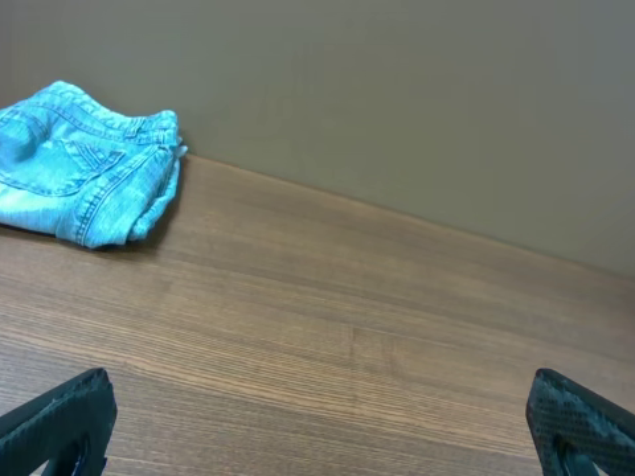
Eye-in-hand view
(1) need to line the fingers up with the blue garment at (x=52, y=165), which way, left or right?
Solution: To reach the blue garment at (x=52, y=165), the hand has to go left.
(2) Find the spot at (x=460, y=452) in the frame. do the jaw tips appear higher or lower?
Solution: In the frame, the jaw tips appear higher than the spot at (x=460, y=452).
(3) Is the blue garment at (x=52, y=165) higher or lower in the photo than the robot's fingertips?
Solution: The blue garment at (x=52, y=165) is higher in the photo.
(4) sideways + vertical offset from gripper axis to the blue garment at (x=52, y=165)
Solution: To line the gripper up with the blue garment at (x=52, y=165) in its own frame, it should move 26.9 cm to the left and 4.8 cm down.
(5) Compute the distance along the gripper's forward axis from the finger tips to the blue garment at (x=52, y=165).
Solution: The forward distance from the fingertips along the tool axis to the blue garment at (x=52, y=165) is 33.7 cm.
